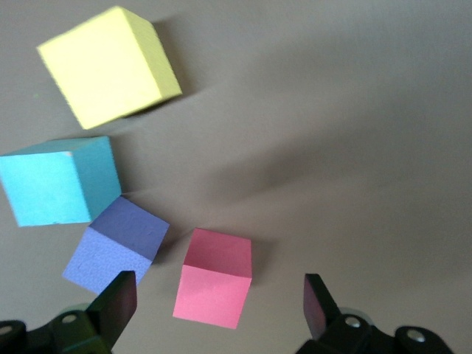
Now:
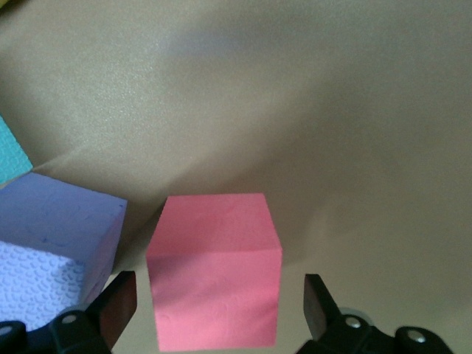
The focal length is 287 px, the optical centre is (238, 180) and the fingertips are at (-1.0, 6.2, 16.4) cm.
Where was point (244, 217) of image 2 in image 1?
[236, 254]
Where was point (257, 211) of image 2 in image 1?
[244, 251]
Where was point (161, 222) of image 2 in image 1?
[191, 246]
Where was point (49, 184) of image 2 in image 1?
[130, 206]
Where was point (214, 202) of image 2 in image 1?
[221, 239]
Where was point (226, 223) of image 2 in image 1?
[226, 255]
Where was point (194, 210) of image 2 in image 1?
[209, 242]
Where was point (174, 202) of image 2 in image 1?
[198, 233]
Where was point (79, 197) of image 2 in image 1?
[145, 218]
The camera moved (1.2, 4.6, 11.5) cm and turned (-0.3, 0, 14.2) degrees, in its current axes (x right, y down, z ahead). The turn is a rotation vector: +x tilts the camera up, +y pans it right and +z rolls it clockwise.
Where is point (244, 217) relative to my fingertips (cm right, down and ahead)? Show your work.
In image 1: (236, 254)
Lens distortion: small
With the camera's turn undone = (236, 254) rotated by (0.3, 0, -14.2) degrees = (254, 251)
Parallax in y = 251 - 217 = 34 px
Pixels from centre = 251 - 180 = 71 px
Depth = (focal length * move down - pixels from centre * move ahead) / parallax = (287 * 4.6 - 71 * 11.5) / 34 = (1320.2 - 816.5) / 34 = 503.7 / 34 = 14.8 cm
Right of the camera = (x - centre x) * depth / focal length = (244 - 238) * 14.8 / 287 = 0.3 cm
Down from the camera = (y - centre y) * depth / focal length = (217 - 180) * 14.8 / 287 = 1.9 cm
Offset = (right, down, depth) - fingertips = (0.3, 1.9, 14.8) - (-1.0, 6.2, 16.4) = (1.3, -4.3, -1.6) cm
Between the fingers? no
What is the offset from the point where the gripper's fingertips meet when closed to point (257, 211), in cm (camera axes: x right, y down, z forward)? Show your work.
In image 1: (244, 251)
Lens distortion: small
With the camera's turn undone = (244, 251) rotated by (0.3, 0, -14.2) degrees = (261, 246)
Parallax in y = 246 - 211 = 35 px
Pixels from centre = 246 - 180 = 66 px
Depth = (focal length * move down - pixels from centre * move ahead) / parallax = (287 * 4.6 - 66 * 11.5) / 35 = (1320.2 - 759) / 35 = 561.2 / 35 = 16.0 cm
Right of the camera = (x - centre x) * depth / focal length = (257 - 238) * 16.0 / 287 = 1.1 cm
Down from the camera = (y - centre y) * depth / focal length = (211 - 180) * 16.0 / 287 = 1.7 cm
Offset = (right, down, depth) - fingertips = (1.1, 1.7, 16.0) - (-1.0, 6.2, 16.4) = (2.1, -4.5, -0.4) cm
Between the fingers? no
